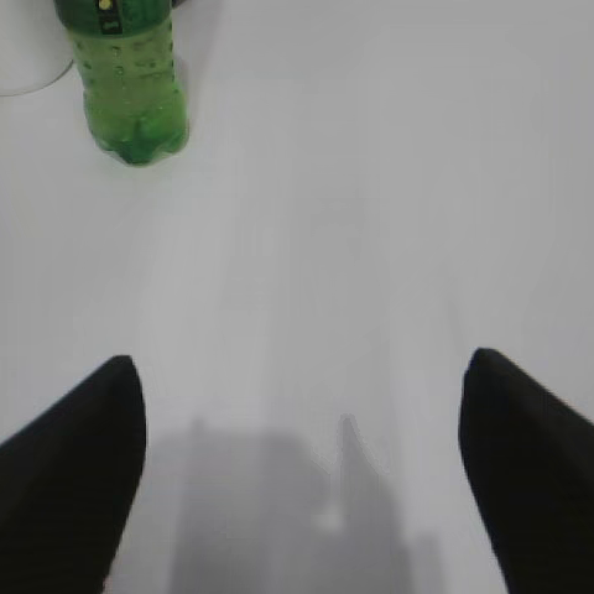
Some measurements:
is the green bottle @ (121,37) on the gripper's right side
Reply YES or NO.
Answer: NO
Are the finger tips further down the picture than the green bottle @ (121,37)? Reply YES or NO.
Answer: YES.
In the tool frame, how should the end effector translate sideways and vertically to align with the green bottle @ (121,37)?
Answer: 82 mm to the left, 56 mm up.
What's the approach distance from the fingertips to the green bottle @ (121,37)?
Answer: About 205 mm.
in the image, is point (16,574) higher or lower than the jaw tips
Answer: Lower.
